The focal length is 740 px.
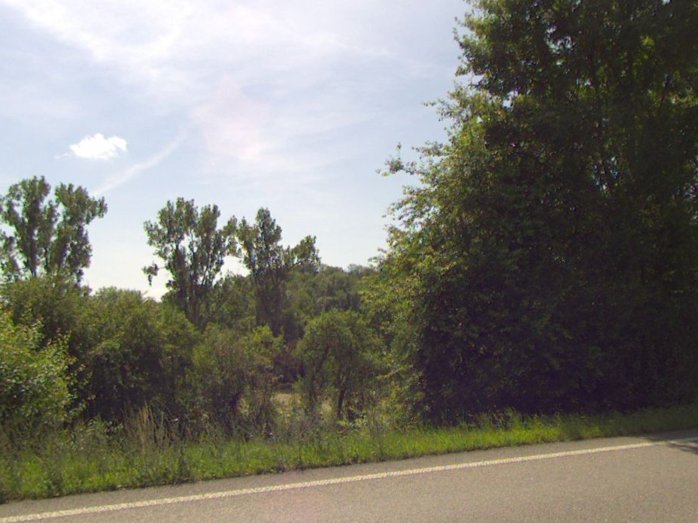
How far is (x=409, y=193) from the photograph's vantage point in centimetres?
1309

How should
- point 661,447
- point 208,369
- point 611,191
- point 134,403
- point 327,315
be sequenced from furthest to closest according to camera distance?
point 327,315 → point 208,369 → point 134,403 → point 611,191 → point 661,447

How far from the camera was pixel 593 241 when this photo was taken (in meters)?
12.8

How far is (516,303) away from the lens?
38.0 ft

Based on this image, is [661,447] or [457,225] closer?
[661,447]

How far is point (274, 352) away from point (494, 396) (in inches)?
785

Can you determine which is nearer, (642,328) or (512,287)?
(512,287)

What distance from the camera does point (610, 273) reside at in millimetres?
13033

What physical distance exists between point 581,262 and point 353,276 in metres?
3.84

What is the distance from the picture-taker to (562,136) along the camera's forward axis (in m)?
13.0

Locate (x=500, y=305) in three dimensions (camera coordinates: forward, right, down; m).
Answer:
(11.62, 2.32, 0.66)

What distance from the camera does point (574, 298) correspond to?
1273cm

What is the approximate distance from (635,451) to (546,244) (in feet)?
15.5

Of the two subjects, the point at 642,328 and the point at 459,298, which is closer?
the point at 459,298

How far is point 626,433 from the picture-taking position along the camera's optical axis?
8.83m

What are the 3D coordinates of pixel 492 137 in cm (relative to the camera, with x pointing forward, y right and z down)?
(1263, 235, -196)

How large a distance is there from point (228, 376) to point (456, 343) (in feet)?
73.1

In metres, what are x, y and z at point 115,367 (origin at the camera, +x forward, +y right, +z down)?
(28.39, -9.20, 3.99)

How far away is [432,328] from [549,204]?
3.46 metres

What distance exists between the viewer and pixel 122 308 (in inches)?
1157

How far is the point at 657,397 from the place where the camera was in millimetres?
12256

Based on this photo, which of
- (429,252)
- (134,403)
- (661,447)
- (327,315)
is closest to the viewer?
(661,447)

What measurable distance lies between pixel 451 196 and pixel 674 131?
18.8 ft
